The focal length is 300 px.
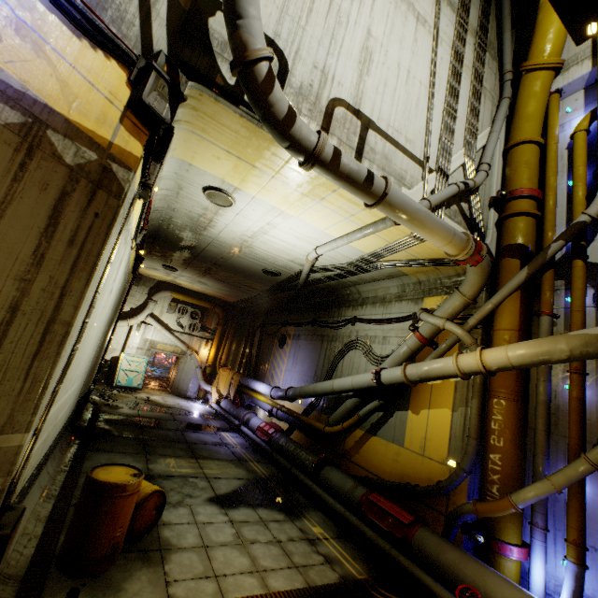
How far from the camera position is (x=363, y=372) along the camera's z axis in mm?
10781

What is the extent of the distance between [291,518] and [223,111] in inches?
342

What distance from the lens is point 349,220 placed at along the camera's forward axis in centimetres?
737

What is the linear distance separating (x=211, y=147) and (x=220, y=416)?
47.2ft

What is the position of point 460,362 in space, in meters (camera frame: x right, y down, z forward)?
(3.56, 1.39, 6.60)

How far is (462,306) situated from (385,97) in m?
5.27

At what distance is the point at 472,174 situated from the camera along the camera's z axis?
7.71m

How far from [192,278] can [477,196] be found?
14.9 m

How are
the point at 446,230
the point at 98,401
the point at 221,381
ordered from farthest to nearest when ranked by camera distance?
the point at 221,381 > the point at 98,401 > the point at 446,230

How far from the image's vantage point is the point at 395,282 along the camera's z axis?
10.5 m

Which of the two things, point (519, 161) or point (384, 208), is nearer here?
point (384, 208)

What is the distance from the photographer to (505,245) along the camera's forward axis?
7562mm

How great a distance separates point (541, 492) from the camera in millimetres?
5316

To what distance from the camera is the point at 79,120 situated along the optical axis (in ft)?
11.0

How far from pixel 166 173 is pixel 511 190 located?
28.7 feet

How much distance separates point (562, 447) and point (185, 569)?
24.0 feet

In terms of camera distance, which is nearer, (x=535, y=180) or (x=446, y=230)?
(x=446, y=230)

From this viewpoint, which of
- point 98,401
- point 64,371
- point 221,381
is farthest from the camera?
point 221,381

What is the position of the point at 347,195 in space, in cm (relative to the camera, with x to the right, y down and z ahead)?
(104, -222, 644)

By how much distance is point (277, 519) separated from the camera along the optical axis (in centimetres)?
688

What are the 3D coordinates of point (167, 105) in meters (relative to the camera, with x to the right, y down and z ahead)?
(-1.71, -2.53, 3.90)

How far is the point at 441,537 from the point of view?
6.09 metres

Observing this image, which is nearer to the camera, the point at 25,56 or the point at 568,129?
the point at 25,56
